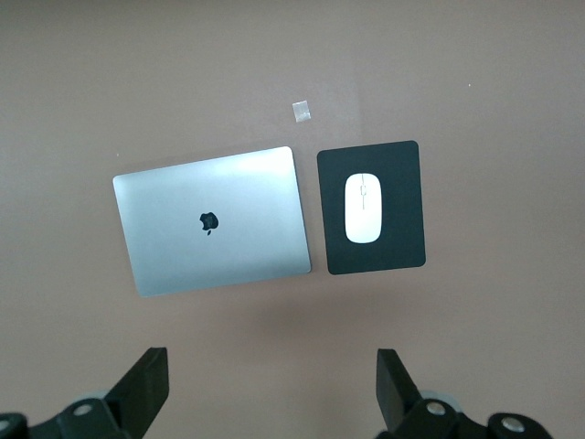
[request] Starting above the mouse near (362, 187), does the gripper need to move left in the image to reach the silver laptop near (216, 221)?
[reply] yes
[request] From the camera's view, which side of the mouse near (362, 187) should I push, left or right, to slide it away from the silver laptop near (216, 221)?
[reply] left
[request] Compared with the mouse near (362, 187), is the silver laptop near (216, 221) the object that calls for a narrower grip from the robot hand?
[reply] no
